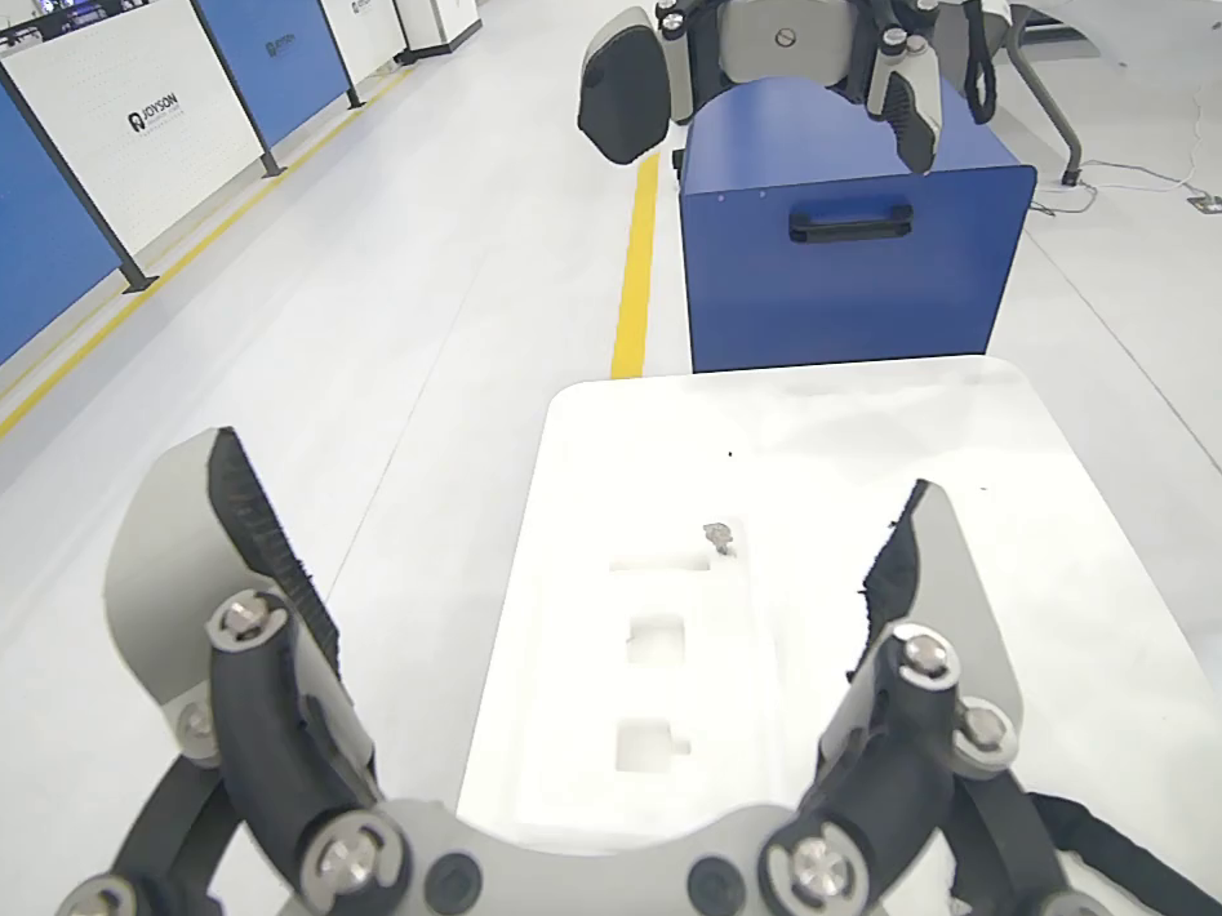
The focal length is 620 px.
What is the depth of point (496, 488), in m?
1.61
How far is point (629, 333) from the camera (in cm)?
200.9
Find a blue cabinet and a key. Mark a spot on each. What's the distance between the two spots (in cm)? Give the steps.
Blue cabinet: at (843, 249), depth: about 76.6 cm
Key: at (720, 532), depth: about 61.1 cm
Difference across the image: about 38.3 cm
Depth difference = 76.6 - 61.1 = 15.5 cm
Straight-line distance = sqrt(difference across the image^2 + depth difference^2) = sqrt(38.3^2 + 15.5^2) = 41.3 cm
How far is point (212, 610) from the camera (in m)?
0.09
